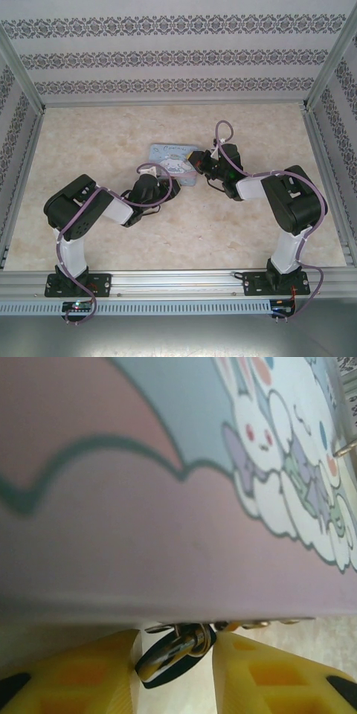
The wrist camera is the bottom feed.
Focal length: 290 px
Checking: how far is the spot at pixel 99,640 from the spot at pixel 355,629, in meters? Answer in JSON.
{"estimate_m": 0.422}

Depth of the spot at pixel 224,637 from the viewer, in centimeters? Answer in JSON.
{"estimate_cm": 8.4}

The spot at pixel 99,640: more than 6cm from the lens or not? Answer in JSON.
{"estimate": true}

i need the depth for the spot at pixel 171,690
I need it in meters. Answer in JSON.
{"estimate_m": 0.118}

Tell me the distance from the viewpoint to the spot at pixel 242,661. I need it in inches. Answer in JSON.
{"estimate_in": 2.8}

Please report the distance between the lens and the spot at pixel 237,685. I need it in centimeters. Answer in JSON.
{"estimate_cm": 6.2}

